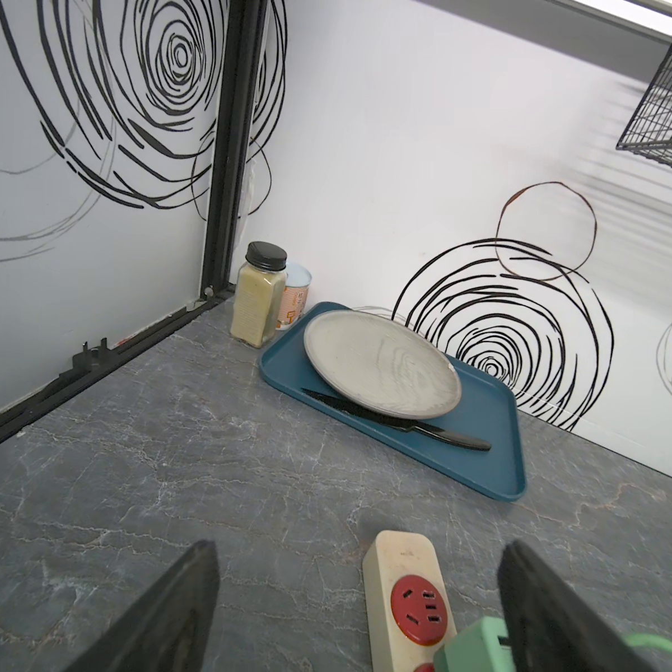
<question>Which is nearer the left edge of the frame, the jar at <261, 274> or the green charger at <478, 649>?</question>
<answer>The jar</answer>
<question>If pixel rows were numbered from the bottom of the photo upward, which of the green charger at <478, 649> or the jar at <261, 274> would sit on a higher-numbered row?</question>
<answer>The jar</answer>
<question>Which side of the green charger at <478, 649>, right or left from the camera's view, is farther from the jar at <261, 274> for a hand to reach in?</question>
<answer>Right</answer>
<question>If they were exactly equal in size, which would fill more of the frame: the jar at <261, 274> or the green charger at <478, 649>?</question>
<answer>The green charger</answer>
